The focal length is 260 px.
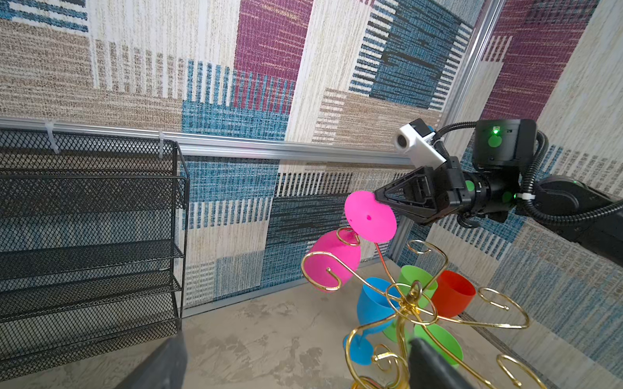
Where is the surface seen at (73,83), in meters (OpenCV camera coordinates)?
(-0.334, -0.145, 0.353)

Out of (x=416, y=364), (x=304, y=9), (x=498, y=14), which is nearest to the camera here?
(x=416, y=364)

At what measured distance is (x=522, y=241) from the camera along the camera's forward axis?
2.420 feet

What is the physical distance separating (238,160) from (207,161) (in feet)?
0.21

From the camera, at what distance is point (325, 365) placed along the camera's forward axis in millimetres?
558

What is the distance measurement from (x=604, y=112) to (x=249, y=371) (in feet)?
2.98

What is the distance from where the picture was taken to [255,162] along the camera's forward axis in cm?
57.4

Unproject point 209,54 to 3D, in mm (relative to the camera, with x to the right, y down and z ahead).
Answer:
(-171, -216, 432)

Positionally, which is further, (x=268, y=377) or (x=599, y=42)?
(x=599, y=42)

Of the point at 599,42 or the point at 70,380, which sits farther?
the point at 599,42

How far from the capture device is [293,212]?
0.70m

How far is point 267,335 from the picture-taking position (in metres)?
0.59

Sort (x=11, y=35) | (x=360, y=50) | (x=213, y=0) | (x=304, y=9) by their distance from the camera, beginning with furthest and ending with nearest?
(x=360, y=50) → (x=304, y=9) → (x=213, y=0) → (x=11, y=35)

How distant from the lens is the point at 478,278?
83.0cm

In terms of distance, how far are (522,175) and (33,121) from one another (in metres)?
0.65

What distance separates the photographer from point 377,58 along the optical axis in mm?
626

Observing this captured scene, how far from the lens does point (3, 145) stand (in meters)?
0.31

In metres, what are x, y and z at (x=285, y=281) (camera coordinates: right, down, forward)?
(-0.084, 0.249, 0.788)

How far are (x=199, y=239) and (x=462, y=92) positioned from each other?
2.758 ft

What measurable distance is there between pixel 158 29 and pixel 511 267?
3.150ft

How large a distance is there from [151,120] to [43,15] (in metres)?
0.16

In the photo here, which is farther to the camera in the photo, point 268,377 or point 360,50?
point 360,50

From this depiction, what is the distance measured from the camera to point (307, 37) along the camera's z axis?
1.679 ft
